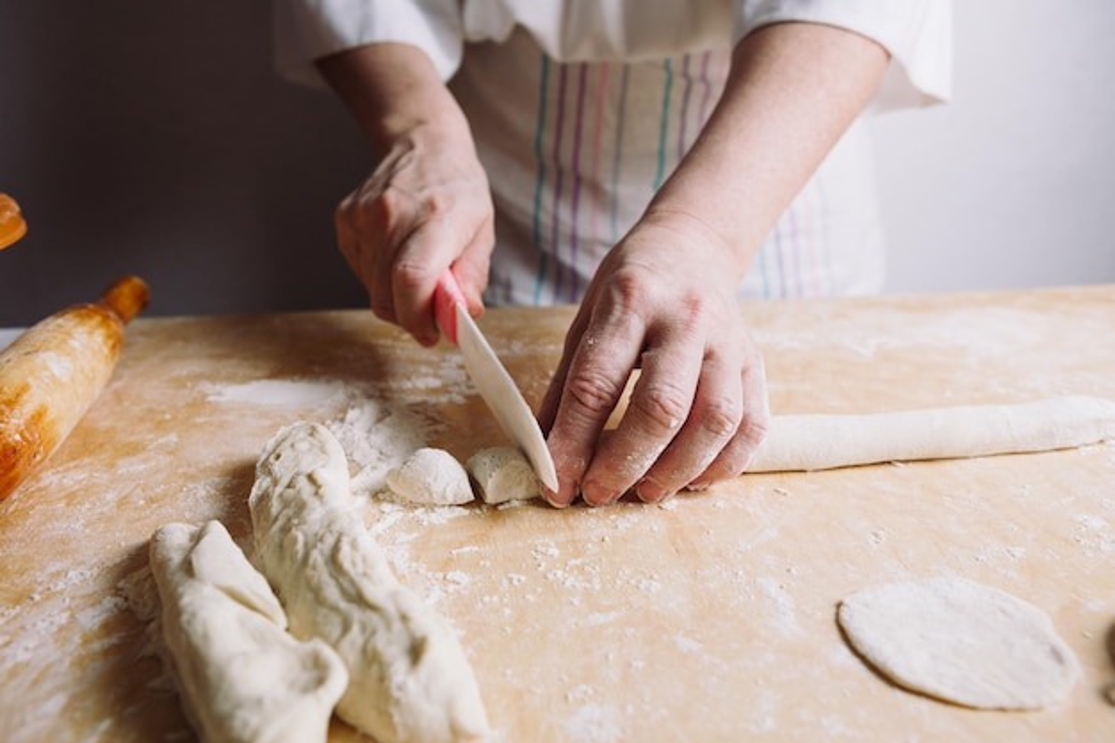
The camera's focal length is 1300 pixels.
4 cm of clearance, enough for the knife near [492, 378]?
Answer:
yes
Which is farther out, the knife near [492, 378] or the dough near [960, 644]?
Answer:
knife
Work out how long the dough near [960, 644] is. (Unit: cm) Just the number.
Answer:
10
